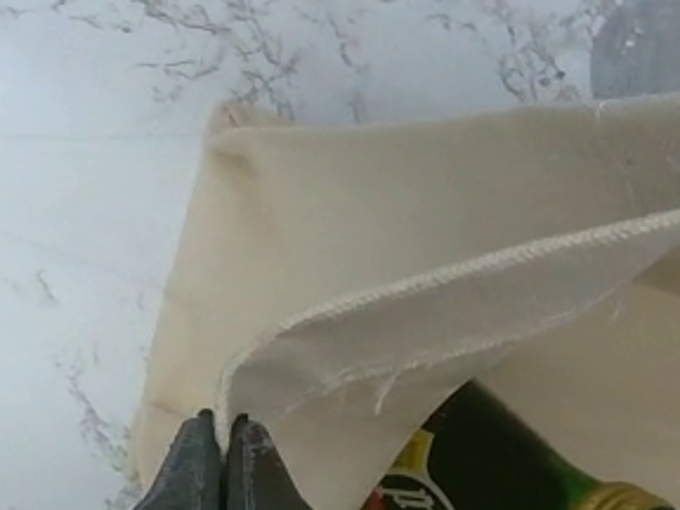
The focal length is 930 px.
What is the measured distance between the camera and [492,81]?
0.412m

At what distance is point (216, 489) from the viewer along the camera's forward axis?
11.1 cm

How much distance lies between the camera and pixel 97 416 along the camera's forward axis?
336 millimetres

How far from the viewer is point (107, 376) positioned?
0.337 m

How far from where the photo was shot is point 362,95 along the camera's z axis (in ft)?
1.253

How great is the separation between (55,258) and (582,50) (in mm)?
254

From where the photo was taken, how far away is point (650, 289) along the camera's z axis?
1.447 ft

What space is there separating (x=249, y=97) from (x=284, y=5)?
0.039 meters

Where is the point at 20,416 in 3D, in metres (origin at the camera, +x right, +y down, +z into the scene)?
(-0.116, 0.059, 0.322)

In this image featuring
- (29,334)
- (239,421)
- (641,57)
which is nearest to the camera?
(239,421)

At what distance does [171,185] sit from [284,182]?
5.1 cm

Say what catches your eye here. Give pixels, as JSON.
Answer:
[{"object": "canvas bag", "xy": [501, 225]}]

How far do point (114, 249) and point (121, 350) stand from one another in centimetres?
3.8

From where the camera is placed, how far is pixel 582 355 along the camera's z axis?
432 millimetres

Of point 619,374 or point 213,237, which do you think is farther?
point 619,374

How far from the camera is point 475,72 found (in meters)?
0.408

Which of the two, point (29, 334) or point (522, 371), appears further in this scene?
point (522, 371)

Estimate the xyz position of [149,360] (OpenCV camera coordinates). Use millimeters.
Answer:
(-72, 40, 344)
